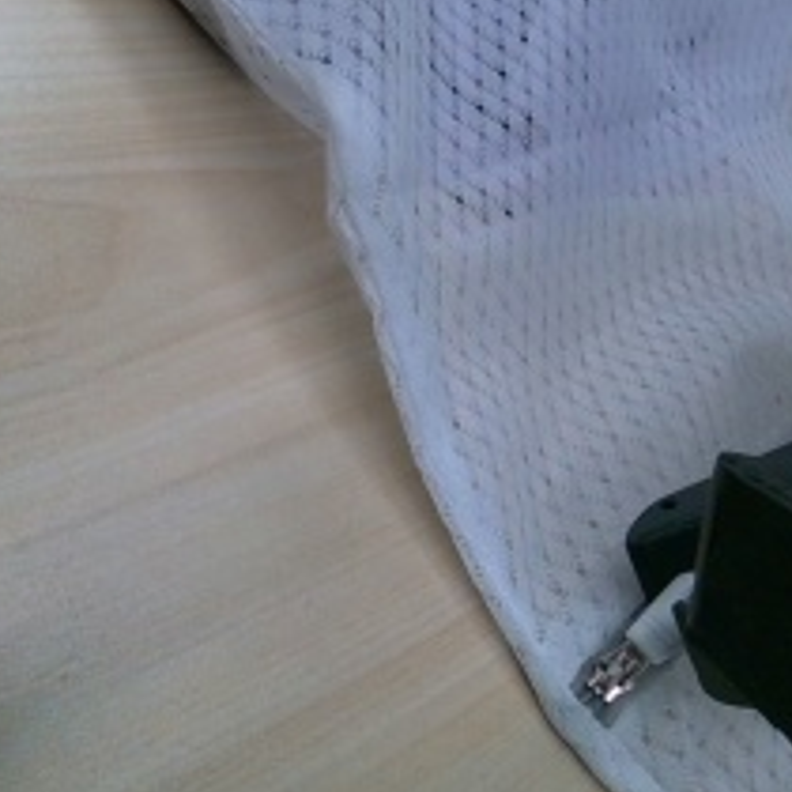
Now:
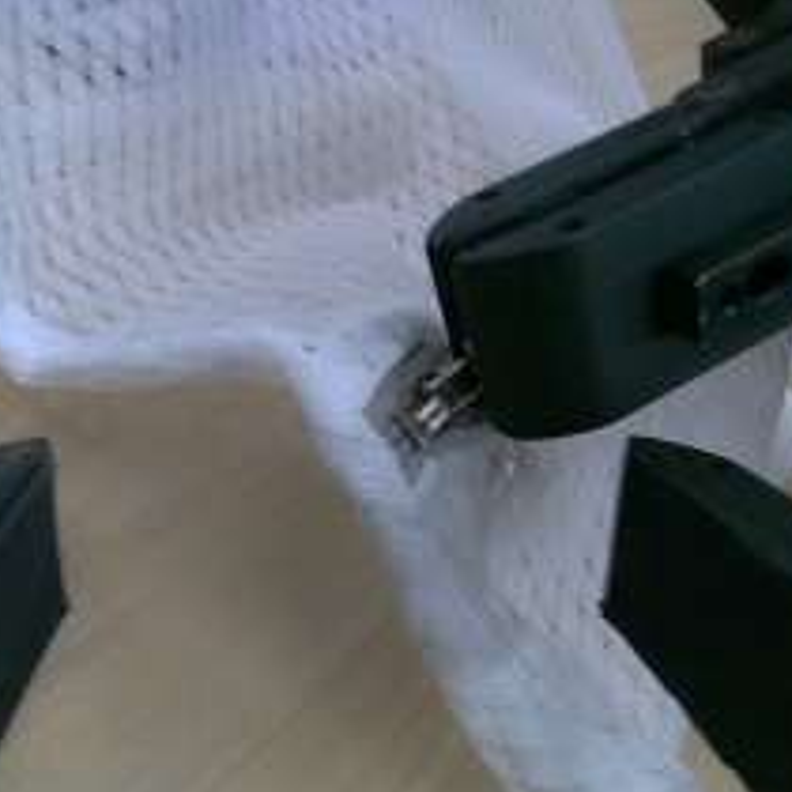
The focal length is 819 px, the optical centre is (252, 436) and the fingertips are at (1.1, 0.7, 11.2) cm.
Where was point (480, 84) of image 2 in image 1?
out of view
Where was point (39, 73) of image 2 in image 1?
[451, 217]
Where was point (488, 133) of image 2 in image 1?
out of view
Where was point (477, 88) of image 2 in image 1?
out of view
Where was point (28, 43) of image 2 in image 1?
[443, 194]
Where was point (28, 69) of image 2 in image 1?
[443, 215]
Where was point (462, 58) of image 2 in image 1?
[788, 187]
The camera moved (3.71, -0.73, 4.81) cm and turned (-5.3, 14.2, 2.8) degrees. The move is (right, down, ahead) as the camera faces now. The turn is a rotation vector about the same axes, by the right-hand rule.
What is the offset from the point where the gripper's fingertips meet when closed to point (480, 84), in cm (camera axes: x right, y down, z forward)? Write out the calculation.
Match in image 1: out of view, so can't triangulate
Depth ≈ 23.0 cm
Right of the camera = (x − centre x) × depth / focal length = (480 − 252) × 23.0 / 819 = 6.4 cm
Down from the camera = (y − centre y) × depth / focal length = (84 − 436) × 23.0 / 819 = -9.9 cm
From the fingertips = (right, down, depth) − fingertips = (6.4, -9.9, 23.0) − (1.1, 0.7, 11.2) = (5.3, -10.6, 11.8) cm
If I closed now, would that point be between the fingertips? no
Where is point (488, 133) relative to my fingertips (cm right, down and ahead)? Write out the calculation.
Match in image 1: out of view, so can't triangulate
Depth ≈ 22.2 cm
Right of the camera = (x − centre x) × depth / focal length = (488 − 252) × 22.2 / 819 = 6.4 cm
Down from the camera = (y − centre y) × depth / focal length = (133 − 436) × 22.2 / 819 = -8.2 cm
From the fingertips = (right, down, depth) − fingertips = (6.4, -8.2, 22.2) − (1.1, 0.7, 11.2) = (5.3, -8.9, 11.0) cm
If I closed now, would that point be between the fingertips? no
